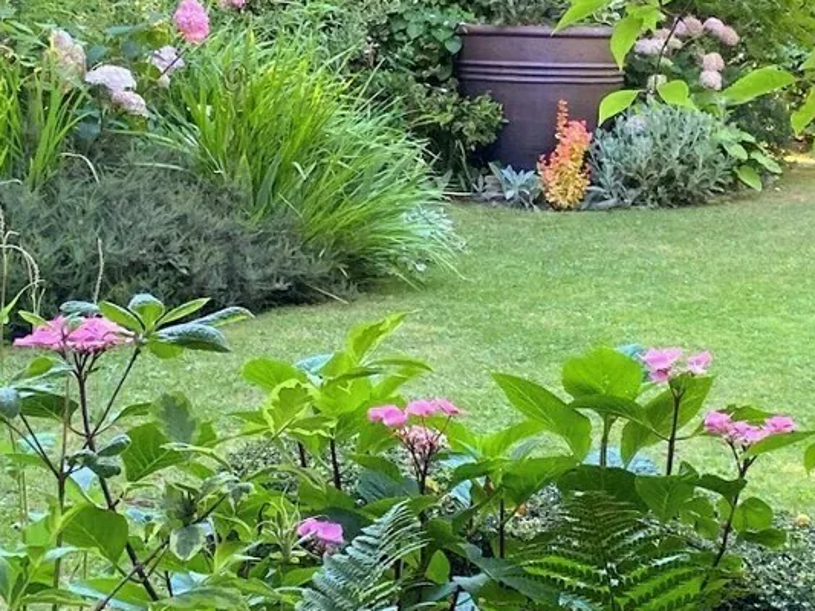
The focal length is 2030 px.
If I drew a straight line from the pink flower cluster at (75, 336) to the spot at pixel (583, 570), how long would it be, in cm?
88.2 cm
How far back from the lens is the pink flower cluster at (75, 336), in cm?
309.5 cm
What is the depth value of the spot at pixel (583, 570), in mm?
2679 mm
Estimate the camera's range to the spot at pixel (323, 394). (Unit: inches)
126.8 in
